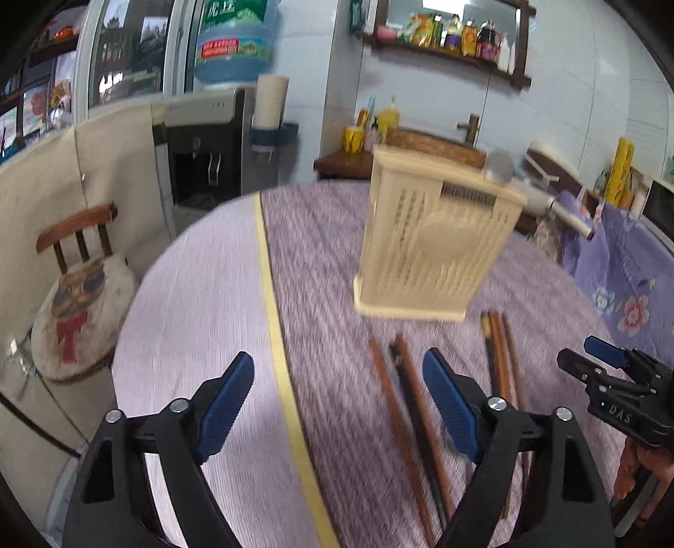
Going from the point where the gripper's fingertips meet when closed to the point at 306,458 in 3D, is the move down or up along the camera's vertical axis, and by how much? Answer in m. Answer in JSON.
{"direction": "down", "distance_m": 0.087}

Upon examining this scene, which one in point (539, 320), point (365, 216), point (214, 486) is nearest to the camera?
point (214, 486)

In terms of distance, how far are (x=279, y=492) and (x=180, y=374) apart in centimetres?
12.5

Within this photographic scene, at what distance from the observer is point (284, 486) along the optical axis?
5.12 inches

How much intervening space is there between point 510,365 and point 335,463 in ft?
0.686

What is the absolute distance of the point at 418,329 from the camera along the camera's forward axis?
258 millimetres

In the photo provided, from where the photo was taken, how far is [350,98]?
920 millimetres

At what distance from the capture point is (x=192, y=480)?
39 mm

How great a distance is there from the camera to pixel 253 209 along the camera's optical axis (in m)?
0.422

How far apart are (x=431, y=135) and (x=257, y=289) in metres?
1.044

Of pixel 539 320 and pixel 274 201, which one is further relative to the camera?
pixel 274 201

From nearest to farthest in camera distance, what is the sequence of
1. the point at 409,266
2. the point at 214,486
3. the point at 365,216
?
the point at 214,486
the point at 409,266
the point at 365,216

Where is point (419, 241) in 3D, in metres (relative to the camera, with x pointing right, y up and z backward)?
(0.070, 0.035, -0.211)

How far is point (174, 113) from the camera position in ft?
1.835

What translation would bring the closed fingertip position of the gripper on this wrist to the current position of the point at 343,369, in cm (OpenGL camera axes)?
(0.5, -3.9, -8.2)

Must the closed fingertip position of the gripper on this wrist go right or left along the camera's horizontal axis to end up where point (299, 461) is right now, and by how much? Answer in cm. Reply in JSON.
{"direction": "left", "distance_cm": 2.6}

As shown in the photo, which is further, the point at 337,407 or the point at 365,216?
the point at 365,216

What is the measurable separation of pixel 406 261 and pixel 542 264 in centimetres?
43.2

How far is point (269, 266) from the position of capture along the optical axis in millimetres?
308

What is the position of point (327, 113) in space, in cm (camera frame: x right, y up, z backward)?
(-3.8, 59.6, -76.6)

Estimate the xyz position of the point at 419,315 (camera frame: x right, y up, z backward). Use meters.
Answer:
(0.089, -0.035, -0.270)

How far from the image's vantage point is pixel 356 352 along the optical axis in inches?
8.97

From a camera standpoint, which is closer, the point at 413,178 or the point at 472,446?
the point at 472,446

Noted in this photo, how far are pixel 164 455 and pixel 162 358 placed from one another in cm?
18.5

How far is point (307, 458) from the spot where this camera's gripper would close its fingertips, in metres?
0.091

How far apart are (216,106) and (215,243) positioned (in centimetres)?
50.4

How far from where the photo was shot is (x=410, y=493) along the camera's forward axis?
5.17 inches
